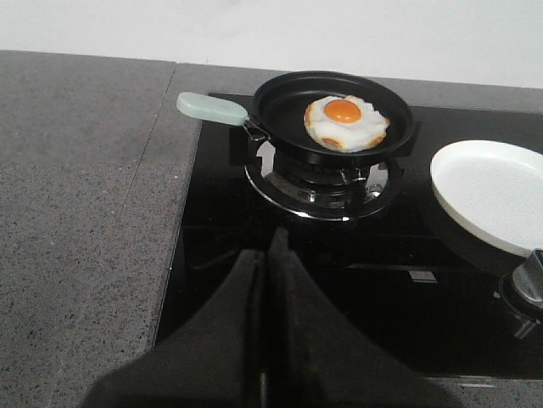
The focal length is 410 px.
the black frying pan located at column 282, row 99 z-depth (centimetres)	47
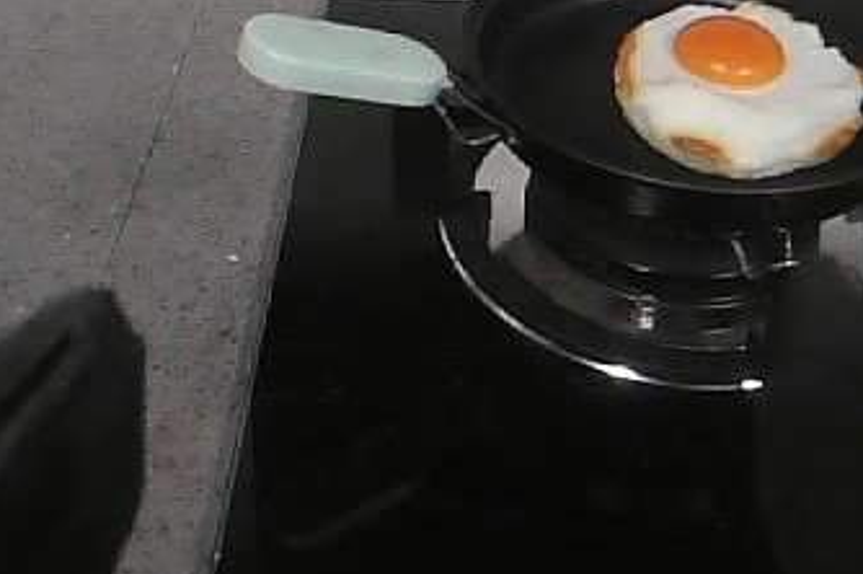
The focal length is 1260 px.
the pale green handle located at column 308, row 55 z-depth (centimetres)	37
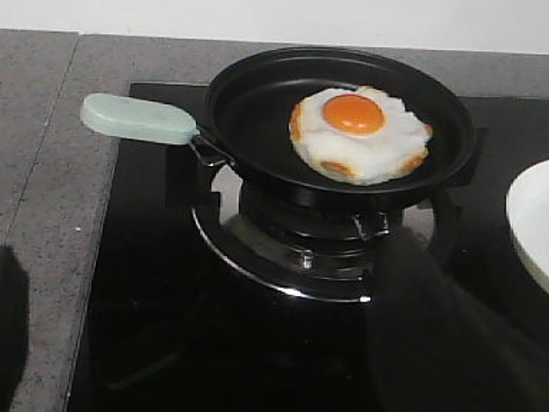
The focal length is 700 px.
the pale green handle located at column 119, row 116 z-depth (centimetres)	37
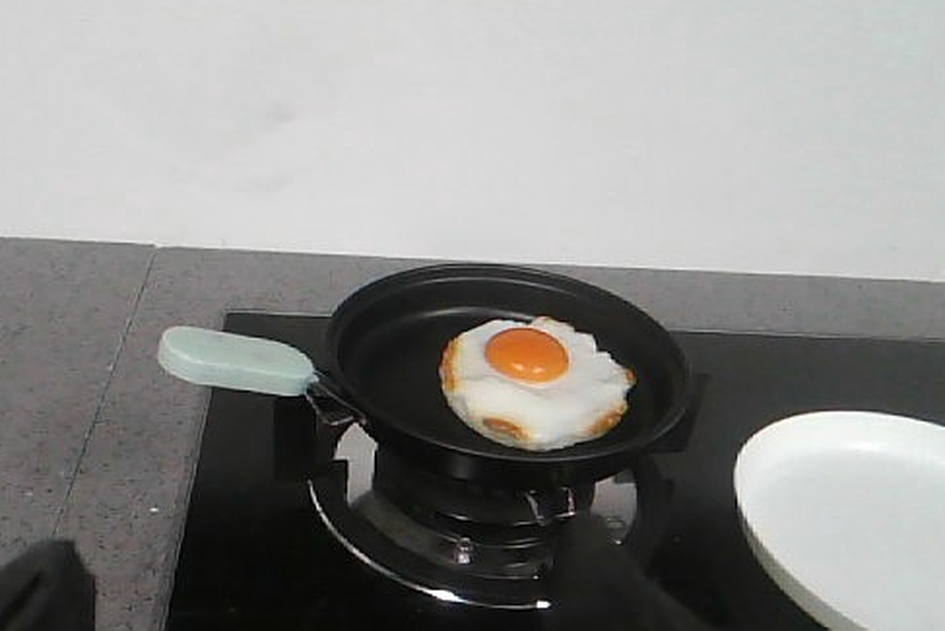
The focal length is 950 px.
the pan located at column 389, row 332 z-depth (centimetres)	48
